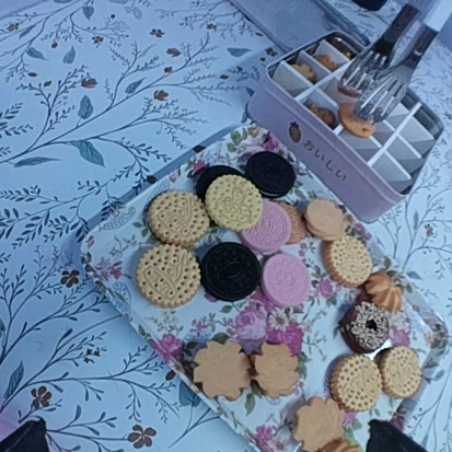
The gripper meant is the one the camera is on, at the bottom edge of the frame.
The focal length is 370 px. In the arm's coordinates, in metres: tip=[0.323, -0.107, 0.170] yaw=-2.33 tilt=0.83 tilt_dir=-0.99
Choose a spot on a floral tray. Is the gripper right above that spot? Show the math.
Floral tray: at (244, 324)
Spot straight below the gripper: (151, 413)
Offset right in the picture ≈ 0.068 m
Offset up in the picture ≈ 0.066 m
Picture right, in the arm's axes = (cos(yaw), sin(yaw)) = (cos(-2.33), sin(-2.33)) = (-0.688, -0.725)
Picture up, in the arm's axes = (-sin(yaw), cos(yaw)) = (0.725, -0.688)
Move = offset right × picture right + offset up × picture up = 0.068 × (-0.688, -0.725) + 0.066 × (0.725, -0.688) = (0.001, -0.095) m
Goal = tip + move = (0.323, -0.107) + (0.001, -0.095) = (0.324, -0.202) m
Distance to move = √(0.001² + (-0.095)²) = 0.095 m
Lined up (within 0.02 m)? 0.095 ≥ 0.02, so no
